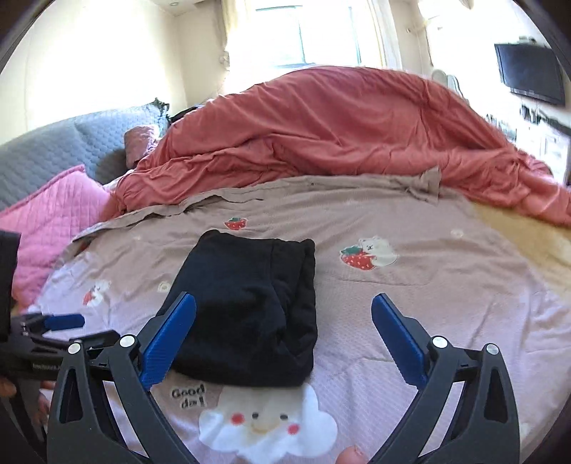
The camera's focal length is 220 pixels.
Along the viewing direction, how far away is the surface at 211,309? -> approx. 8.8 in
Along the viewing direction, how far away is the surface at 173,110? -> approx. 83.6 in
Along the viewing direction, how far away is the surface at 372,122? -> approx. 24.1 in
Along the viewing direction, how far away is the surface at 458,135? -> approx. 21.3 in
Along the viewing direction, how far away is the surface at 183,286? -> approx. 10.2 in
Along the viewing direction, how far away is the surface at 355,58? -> approx. 93.4 in
